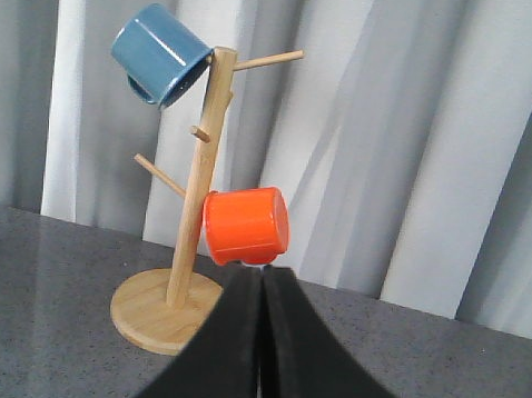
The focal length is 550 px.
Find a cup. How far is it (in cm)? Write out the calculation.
Position in the image: (160, 55)
Endpoints: (123, 26), (191, 86)
Size in pixels = sqrt((191 - 123)**2 + (86 - 26)**2) = 91 px
Real size ~ 7.7 cm
Distance from the camera = focal length * real size / size in pixels = 550 * 7.7 / 91 = 46.5 cm
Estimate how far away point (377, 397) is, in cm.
6.6
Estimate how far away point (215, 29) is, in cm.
59.8
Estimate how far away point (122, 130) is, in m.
0.693
